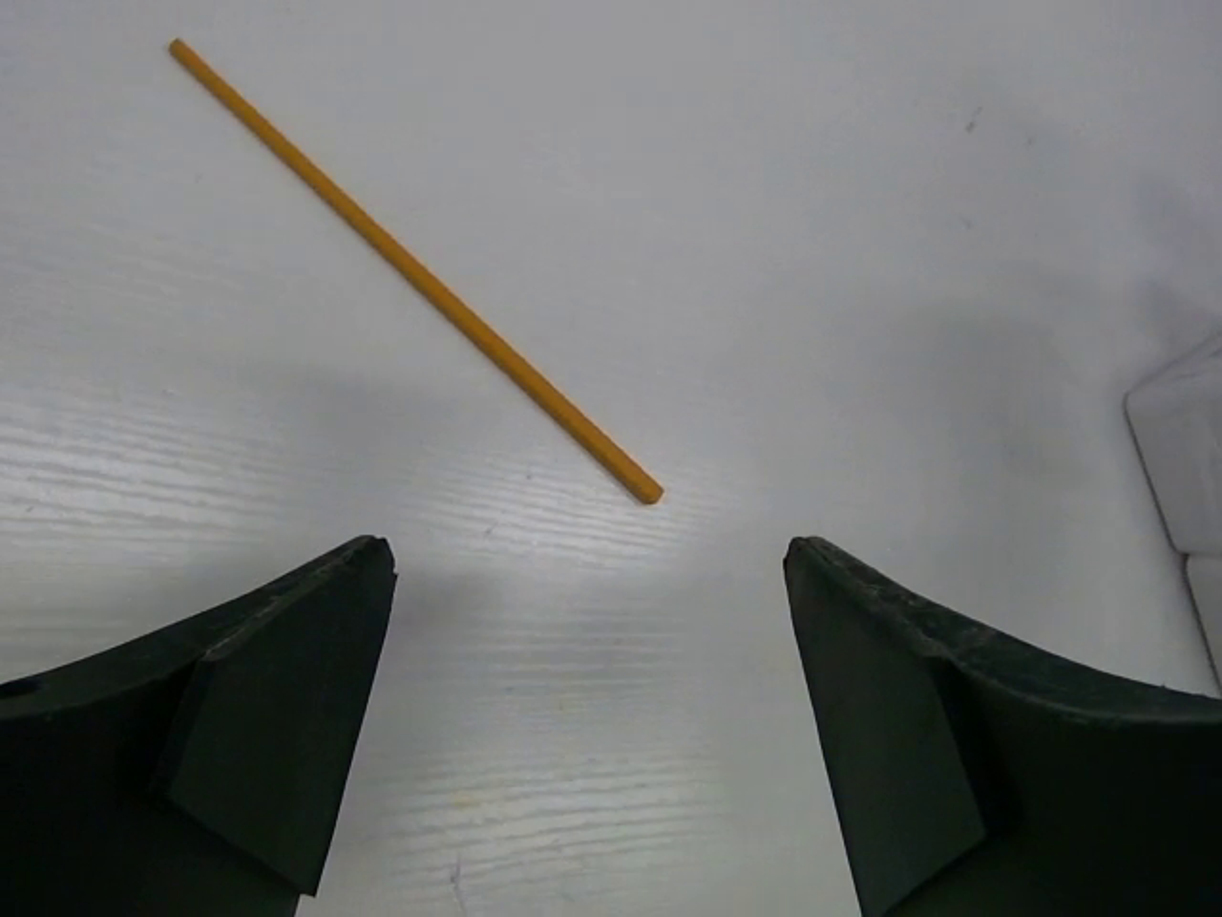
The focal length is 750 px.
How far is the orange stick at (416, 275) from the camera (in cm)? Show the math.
Physical size ≈ 18.9 cm
Opposite edges: (168, 44), (657, 500)
Apparent size = √((657 - 168)² + (500 - 44)²) = 669 px
Depth = focal length × physical size / apparent size = 750 × 18.9 / 669 = 21.2 cm
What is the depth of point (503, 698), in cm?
21.9
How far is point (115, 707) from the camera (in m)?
0.068
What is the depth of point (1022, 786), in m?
0.065
